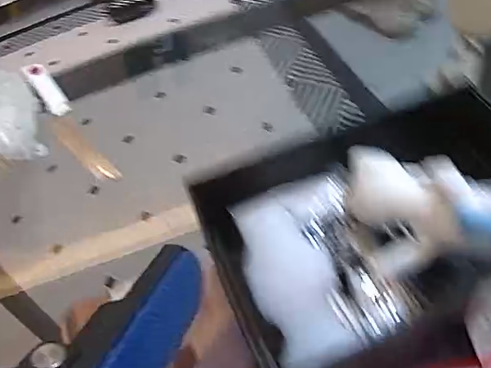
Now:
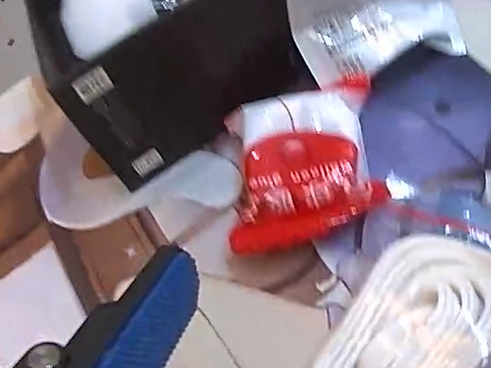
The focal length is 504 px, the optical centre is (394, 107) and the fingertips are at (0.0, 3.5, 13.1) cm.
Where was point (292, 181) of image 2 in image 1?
out of view
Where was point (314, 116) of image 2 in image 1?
out of view
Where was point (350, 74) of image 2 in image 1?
out of view
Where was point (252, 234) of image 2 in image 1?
out of view
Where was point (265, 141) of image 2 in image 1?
out of view
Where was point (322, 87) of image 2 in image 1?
[482, 364]
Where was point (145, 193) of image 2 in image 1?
out of view
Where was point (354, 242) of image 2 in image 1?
out of view
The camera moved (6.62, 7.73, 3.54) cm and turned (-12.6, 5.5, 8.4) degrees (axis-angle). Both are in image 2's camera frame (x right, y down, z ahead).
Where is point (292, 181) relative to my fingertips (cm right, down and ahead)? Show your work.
Match in image 1: out of view, so can't triangulate
Estimated depth: about 17.6 cm
Right of the camera = (x - centre x) * depth / focal length = (292 - 394) * 17.6 / 504 = -3.6 cm
Down from the camera = (y - centre y) * depth / focal length = (181 - 107) * 17.6 / 504 = 2.6 cm
From the fingertips = (right, down, depth) - fingertips = (-3.6, 2.6, 17.6) - (0.0, 3.5, 13.1) = (-3.6, -0.9, 4.5) cm
Would closing now pinch that exact spot? no
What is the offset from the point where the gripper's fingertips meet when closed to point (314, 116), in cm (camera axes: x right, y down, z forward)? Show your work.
Match in image 1: out of view, so can't triangulate
Estimated depth: about 19.5 cm
Right of the camera = (x - centre x) * depth / focal length = (314 - 394) * 19.5 / 504 = -3.1 cm
Down from the camera = (y - centre y) * depth / focal length = (116 - 107) * 19.5 / 504 = 0.3 cm
From the fingertips = (right, down, depth) - fingertips = (-3.1, 0.3, 19.5) - (0.0, 3.5, 13.1) = (-3.1, -3.2, 6.4) cm
Would closing now pinch that exact spot? no
